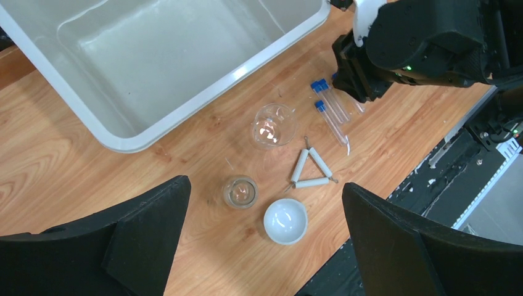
The gripper tips — how far from the white bin at pixel <139, 58>?
1. 13 in 2. 8 in
-> 1. 13 in
